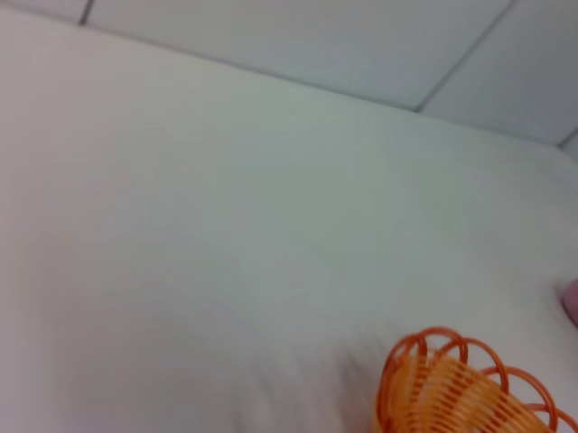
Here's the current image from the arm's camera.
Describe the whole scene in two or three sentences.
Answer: A mostly bare, pale surface fills the view, with light panels separated by dark seams beyond it. An orange woven basket with a looped rim is partly visible at the bottom right. A bit of something pink shows at the right edge.
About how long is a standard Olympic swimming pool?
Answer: An Olympic swimming pool is 50 metres long.
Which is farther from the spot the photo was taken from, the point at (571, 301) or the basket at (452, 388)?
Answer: point at (571, 301)
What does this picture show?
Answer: It shows a plain, pale surface with part of an orange woven basket in the lower right corner.
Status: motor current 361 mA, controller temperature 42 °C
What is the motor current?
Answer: 361 mA
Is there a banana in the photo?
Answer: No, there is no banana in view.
